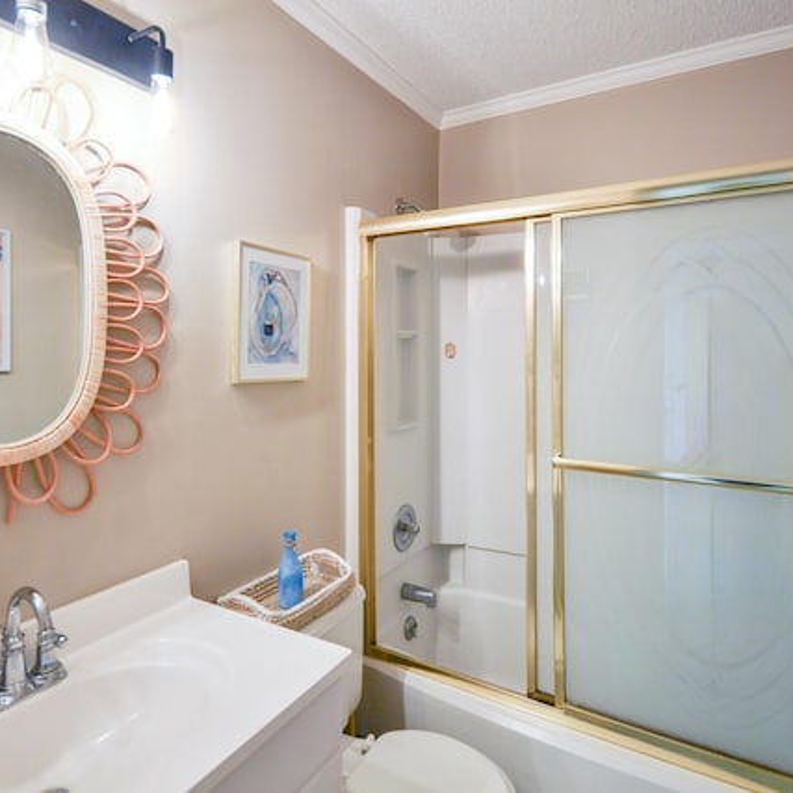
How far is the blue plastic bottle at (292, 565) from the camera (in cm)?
137.0
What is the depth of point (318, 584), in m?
1.43
